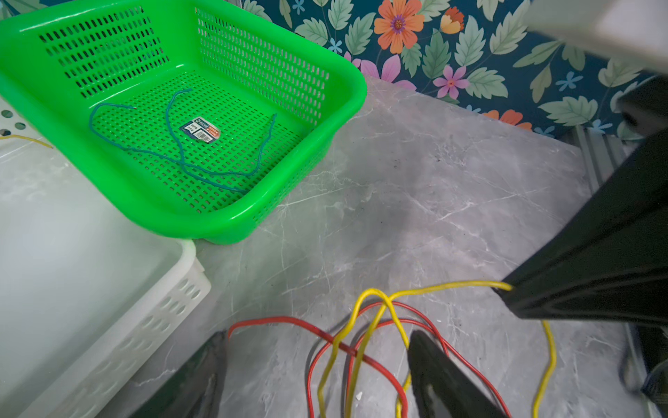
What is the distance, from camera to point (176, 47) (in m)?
0.39

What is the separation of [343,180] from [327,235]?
0.272 feet

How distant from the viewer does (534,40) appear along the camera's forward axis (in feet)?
1.25

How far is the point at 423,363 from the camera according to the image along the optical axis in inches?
3.18

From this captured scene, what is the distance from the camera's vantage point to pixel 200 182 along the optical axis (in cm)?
28.9

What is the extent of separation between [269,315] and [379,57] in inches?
20.13

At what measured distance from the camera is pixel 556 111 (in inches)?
16.99

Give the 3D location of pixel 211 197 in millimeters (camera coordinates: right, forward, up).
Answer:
(-134, 280, 15)

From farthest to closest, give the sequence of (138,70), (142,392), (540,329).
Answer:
(138,70) → (540,329) → (142,392)

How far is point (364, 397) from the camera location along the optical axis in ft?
0.63

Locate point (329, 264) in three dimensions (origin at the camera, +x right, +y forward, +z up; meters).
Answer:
(0.007, 0.251, -0.055)

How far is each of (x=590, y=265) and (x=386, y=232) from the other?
0.20 metres

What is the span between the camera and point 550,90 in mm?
415

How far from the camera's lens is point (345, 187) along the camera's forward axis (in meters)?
0.31

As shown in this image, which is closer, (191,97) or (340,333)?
(340,333)

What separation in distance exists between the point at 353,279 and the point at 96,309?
0.775 ft

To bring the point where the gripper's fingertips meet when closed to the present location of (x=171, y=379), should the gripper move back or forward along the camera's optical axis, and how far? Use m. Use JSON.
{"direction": "back", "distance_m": 0.027}

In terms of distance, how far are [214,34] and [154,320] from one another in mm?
383

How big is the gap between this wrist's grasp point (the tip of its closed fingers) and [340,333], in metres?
0.13

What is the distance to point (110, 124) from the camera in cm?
32.4

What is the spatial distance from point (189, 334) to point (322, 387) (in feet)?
0.41

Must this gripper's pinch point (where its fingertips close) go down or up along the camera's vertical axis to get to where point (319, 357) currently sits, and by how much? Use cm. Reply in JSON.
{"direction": "down", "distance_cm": 7.0}

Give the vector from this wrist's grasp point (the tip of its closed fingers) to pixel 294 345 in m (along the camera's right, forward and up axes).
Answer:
(-0.025, 0.113, -0.062)

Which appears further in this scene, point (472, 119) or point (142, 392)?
point (472, 119)

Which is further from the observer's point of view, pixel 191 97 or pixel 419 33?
pixel 419 33

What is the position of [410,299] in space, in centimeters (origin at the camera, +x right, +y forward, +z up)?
(8.9, 23.9, -8.5)

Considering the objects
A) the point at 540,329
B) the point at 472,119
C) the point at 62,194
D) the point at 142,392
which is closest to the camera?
the point at 142,392
